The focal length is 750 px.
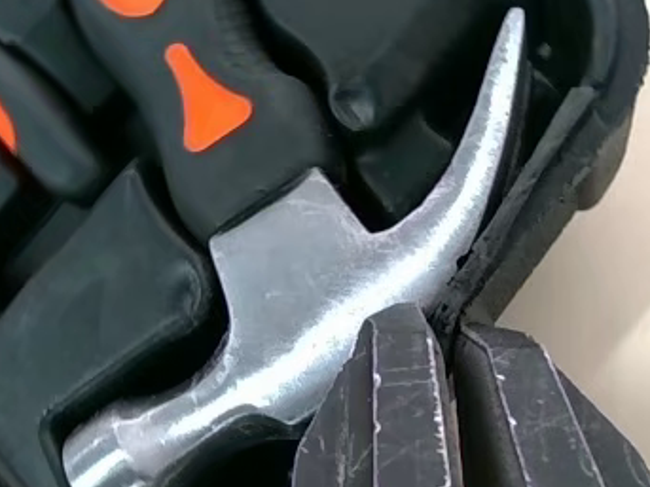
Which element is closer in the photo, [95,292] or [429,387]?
[429,387]

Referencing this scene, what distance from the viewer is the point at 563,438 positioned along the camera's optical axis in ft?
0.20

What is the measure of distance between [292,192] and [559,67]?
41 millimetres

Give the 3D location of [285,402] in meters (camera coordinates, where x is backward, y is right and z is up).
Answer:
(-0.099, -0.005, -0.021)

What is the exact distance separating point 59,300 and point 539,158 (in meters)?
0.07

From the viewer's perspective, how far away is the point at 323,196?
105mm

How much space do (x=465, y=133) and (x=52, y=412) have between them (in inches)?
2.79

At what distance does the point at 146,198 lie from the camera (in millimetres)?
116

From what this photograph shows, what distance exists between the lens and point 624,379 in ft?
0.42

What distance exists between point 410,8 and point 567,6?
2.2 cm

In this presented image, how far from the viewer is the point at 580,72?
0.10 m

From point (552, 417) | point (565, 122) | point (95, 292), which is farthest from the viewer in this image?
point (95, 292)

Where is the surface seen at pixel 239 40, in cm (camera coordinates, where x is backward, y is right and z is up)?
(-11.6, -1.2, 3.0)

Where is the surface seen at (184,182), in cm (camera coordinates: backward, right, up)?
(-11.3, -2.0, 0.9)

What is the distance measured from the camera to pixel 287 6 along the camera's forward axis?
117 mm

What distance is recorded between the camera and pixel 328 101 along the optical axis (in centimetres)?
10.9

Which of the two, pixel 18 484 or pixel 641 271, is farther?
pixel 641 271

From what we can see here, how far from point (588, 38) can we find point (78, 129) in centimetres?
9.8

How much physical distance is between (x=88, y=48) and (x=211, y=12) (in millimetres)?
50

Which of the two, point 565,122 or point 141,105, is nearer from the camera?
point 565,122

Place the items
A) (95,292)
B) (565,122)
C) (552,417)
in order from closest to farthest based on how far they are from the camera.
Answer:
(552,417) → (565,122) → (95,292)

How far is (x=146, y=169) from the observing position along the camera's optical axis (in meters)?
0.12

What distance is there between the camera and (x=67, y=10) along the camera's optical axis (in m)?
0.16
